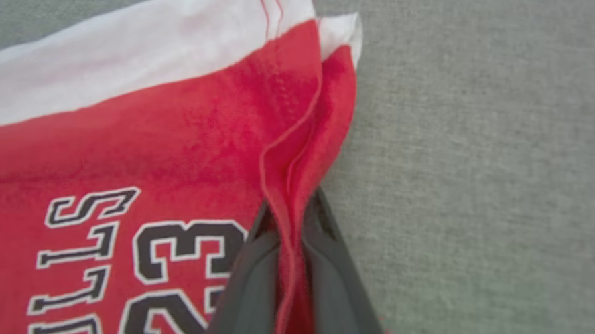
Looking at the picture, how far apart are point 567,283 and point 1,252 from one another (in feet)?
0.537

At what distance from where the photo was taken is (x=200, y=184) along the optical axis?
100mm

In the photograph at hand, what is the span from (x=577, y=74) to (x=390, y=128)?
0.234 ft

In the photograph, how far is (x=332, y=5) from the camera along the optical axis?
0.428ft

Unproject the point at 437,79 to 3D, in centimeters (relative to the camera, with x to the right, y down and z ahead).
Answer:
(4.9, -3.1, 11.4)

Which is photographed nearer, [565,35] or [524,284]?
[524,284]

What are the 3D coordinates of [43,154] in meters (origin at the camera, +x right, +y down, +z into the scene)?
(-0.082, -0.004, 0.104)

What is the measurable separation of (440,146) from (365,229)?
37 mm

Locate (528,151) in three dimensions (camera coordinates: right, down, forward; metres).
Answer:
(0.073, -0.005, 0.102)

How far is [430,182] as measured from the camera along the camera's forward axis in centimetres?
9.9

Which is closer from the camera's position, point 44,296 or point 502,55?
point 44,296

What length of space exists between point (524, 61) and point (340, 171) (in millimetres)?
79

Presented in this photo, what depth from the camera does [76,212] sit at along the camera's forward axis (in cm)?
9.9

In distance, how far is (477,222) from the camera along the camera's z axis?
0.308 feet

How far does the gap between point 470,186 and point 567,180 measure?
0.099 feet

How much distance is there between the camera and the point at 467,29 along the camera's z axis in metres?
0.122

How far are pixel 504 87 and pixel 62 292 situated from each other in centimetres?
15.1

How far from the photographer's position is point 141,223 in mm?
94

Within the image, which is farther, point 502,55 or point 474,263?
point 502,55

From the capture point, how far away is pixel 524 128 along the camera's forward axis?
0.105m

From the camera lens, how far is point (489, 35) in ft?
0.397
